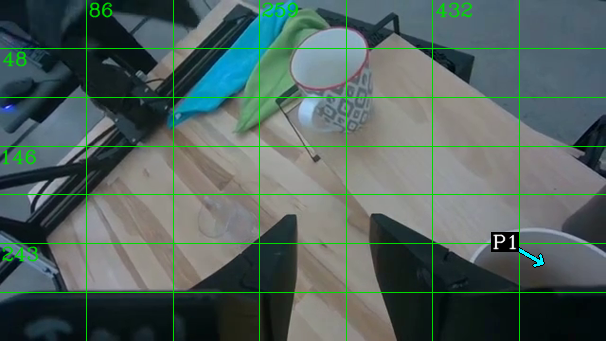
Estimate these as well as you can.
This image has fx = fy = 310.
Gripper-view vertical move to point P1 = Down.
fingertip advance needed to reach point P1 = 7.2cm.
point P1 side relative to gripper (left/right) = Right.
